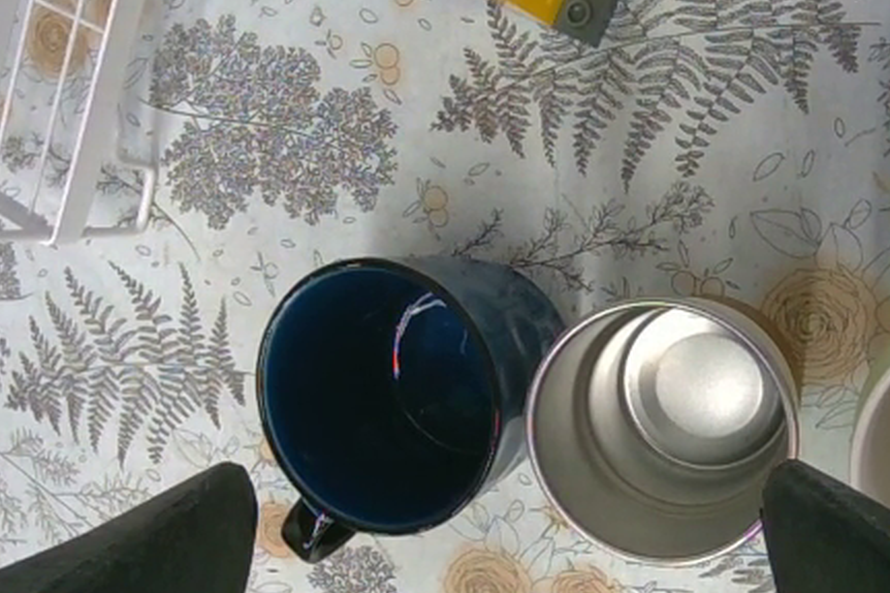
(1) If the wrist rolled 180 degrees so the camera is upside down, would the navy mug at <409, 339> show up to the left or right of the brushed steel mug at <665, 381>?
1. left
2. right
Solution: 2
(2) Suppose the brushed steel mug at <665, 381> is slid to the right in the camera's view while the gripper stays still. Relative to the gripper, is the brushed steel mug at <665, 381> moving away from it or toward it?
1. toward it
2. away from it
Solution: 2
